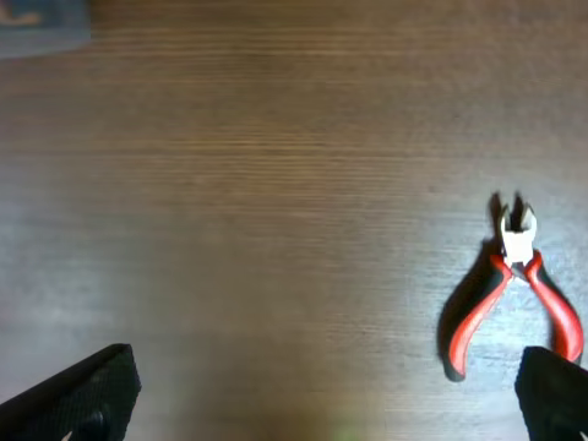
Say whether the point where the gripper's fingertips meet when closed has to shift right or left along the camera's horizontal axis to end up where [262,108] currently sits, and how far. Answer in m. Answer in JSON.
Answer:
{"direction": "left", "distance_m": 0.021}

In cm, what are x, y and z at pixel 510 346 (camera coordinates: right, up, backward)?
(12.6, -7.3, -22.3)

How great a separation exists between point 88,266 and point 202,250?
0.07m

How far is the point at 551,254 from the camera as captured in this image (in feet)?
0.65

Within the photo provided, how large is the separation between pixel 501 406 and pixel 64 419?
10.02 inches

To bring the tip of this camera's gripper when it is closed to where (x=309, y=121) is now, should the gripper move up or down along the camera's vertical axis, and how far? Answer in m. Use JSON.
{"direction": "up", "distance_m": 0.081}

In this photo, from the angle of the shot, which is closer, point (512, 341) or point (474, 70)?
point (474, 70)

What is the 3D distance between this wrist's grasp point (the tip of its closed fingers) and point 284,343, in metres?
0.15

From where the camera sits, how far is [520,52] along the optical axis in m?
0.16

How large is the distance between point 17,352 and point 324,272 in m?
0.21

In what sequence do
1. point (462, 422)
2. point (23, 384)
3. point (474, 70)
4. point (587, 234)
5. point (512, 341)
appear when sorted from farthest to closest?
1. point (23, 384)
2. point (462, 422)
3. point (512, 341)
4. point (587, 234)
5. point (474, 70)

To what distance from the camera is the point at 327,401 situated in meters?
0.26

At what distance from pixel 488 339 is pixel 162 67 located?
226 millimetres

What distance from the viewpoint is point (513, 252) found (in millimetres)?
190

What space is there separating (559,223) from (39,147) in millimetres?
266

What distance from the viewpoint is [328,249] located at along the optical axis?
21.2cm

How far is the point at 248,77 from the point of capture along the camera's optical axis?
0.599 ft

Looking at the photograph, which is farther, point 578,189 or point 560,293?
point 560,293

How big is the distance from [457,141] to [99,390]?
168 mm

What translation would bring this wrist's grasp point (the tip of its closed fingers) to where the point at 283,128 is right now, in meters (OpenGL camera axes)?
(-0.011, 0.078, -0.095)

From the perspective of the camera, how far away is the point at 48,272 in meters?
0.24

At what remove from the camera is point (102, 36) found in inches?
7.24

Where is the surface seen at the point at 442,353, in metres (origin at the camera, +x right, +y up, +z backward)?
(0.089, -0.079, -0.230)

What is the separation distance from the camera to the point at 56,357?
268 millimetres

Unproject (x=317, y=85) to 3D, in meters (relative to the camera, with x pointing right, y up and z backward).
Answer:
(0.011, 0.062, -0.180)

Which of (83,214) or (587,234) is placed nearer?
(587,234)

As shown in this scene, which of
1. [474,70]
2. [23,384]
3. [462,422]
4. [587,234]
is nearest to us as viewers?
[474,70]
